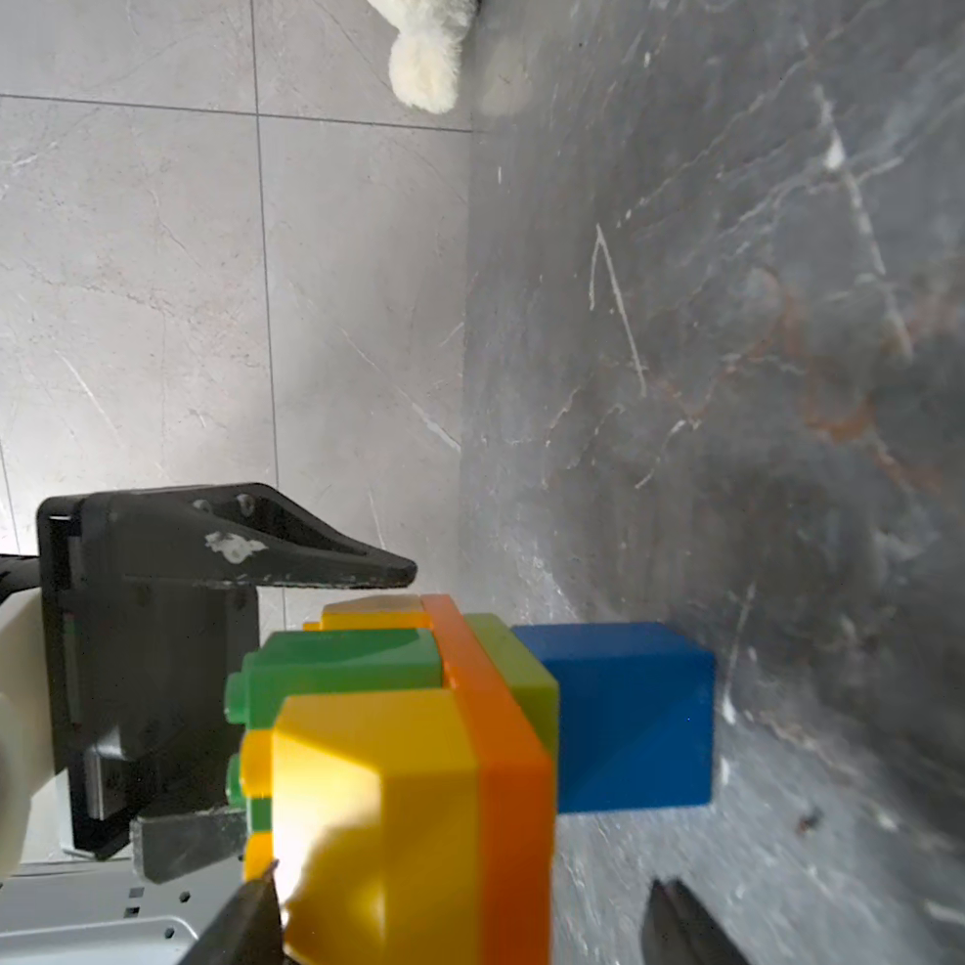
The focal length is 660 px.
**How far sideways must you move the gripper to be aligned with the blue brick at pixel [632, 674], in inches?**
right: 1.3 in

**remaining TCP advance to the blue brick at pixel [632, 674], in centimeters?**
about 5.2 cm

